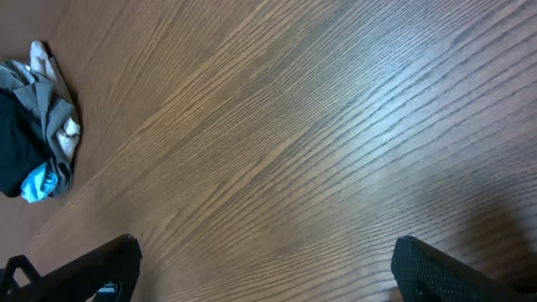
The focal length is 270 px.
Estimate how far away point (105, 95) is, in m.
0.539
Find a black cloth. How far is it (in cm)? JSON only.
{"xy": [25, 153], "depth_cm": 54.1}
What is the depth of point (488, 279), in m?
0.062
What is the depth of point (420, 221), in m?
0.253
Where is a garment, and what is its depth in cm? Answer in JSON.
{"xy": [39, 184], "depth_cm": 57.8}
